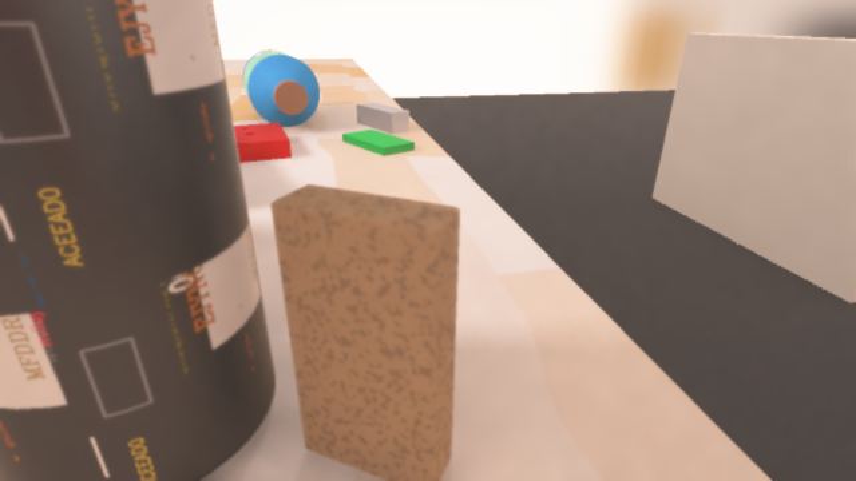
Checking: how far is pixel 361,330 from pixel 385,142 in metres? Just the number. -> 0.321
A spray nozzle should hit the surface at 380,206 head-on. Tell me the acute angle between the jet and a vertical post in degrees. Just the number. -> 0
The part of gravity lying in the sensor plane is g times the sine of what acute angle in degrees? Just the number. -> 65
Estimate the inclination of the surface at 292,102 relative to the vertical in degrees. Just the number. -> 0
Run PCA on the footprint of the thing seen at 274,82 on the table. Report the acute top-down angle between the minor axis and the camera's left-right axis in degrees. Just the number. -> 23
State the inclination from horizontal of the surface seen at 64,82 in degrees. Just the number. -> 90
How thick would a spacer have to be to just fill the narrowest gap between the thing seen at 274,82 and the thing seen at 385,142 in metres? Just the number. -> 0.050
